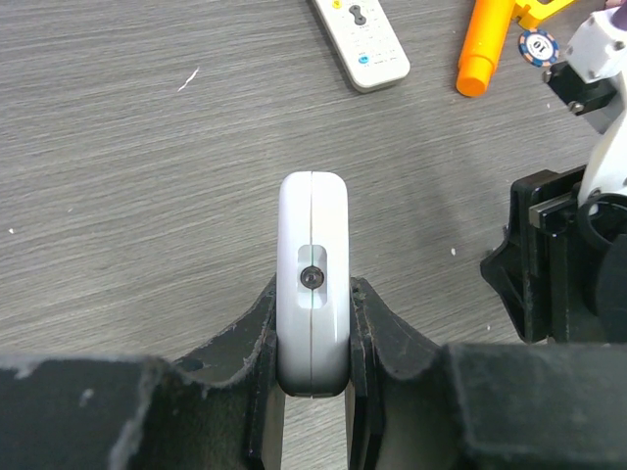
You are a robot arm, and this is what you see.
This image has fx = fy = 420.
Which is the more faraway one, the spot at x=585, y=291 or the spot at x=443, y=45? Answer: The spot at x=443, y=45
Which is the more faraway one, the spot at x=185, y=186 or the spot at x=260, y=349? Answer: The spot at x=185, y=186
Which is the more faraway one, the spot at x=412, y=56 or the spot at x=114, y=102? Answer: The spot at x=412, y=56
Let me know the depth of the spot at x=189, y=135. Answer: 313 millimeters
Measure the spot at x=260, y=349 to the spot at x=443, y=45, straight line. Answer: 363 millimeters
